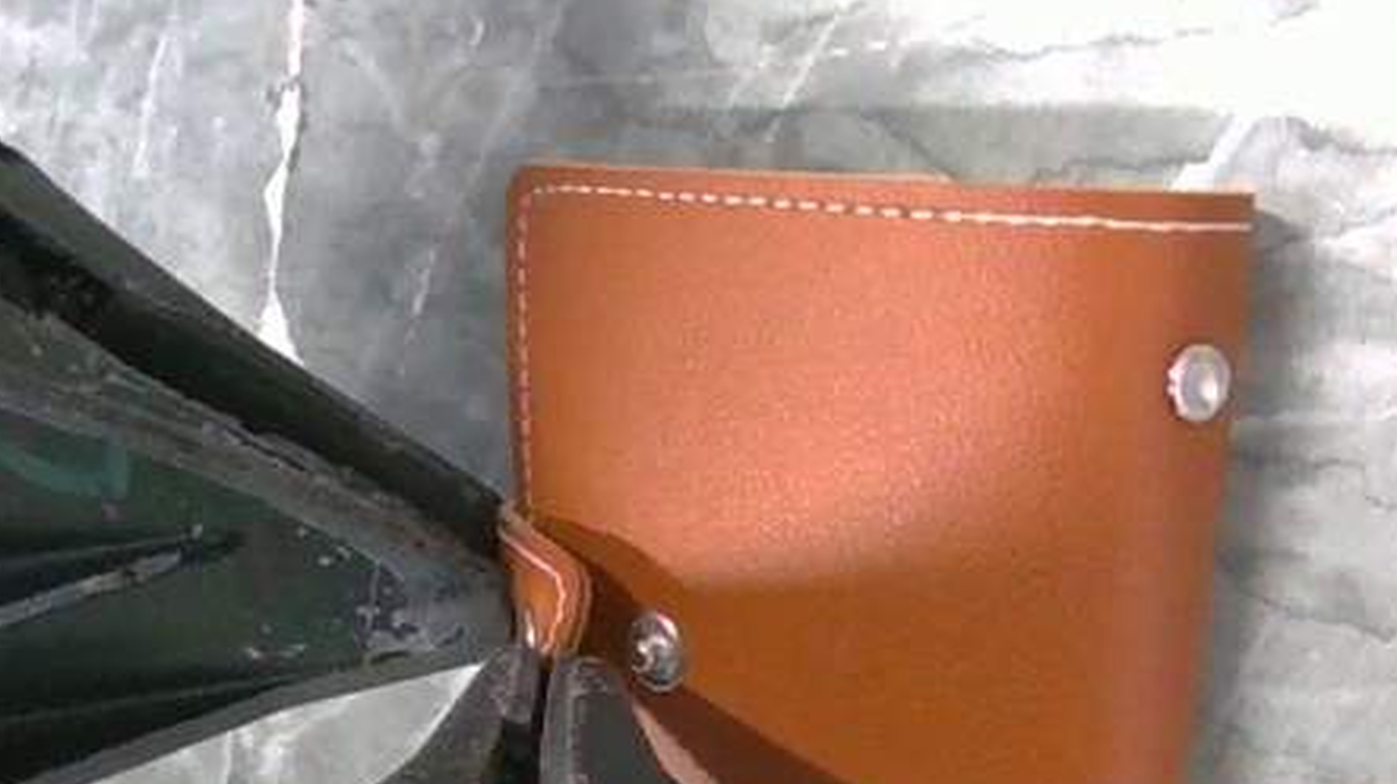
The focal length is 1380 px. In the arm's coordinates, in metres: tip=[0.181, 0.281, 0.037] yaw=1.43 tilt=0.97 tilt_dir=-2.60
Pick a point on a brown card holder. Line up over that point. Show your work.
Brown card holder: at (864, 380)
Spot straight below the gripper: (717, 636)
Error right in the image ≈ 0.033 m
Error up in the image ≈ 0.034 m
Image right, in the arm's axes = (cos(yaw), sin(yaw)) = (cos(1.43), sin(1.43)) = (0.140, 0.990)
Image up, in the arm's axes = (-sin(yaw), cos(yaw)) = (-0.990, 0.140)
Move = error right × image right + error up × image up = 0.033 × (0.140, 0.990) + 0.034 × (-0.990, 0.140) = (-0.029, 0.037) m
New position = tip + move = (0.181, 0.281) + (-0.029, 0.037) = (0.152, 0.318) m
Distance to move = √((-0.029)² + 0.037²) = 0.047 m
Lined up already (within 0.02 m)? 0.047 ≥ 0.02, so no
